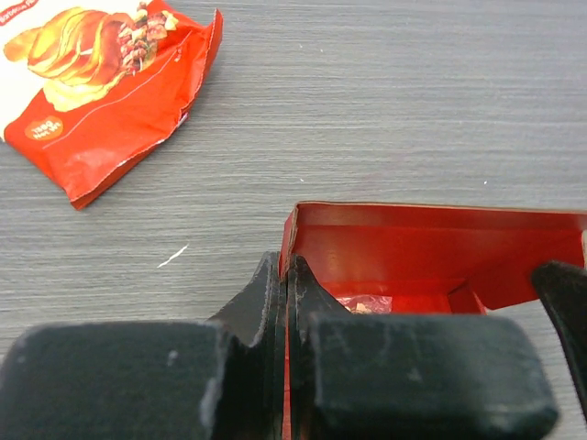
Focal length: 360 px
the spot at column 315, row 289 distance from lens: 10.4 centimeters.
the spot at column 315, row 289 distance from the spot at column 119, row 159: 21.9 centimeters.
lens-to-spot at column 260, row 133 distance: 30.4 centimeters.
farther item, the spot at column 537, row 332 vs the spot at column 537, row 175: The spot at column 537, row 175.
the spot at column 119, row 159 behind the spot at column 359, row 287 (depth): 4.9 centimeters.
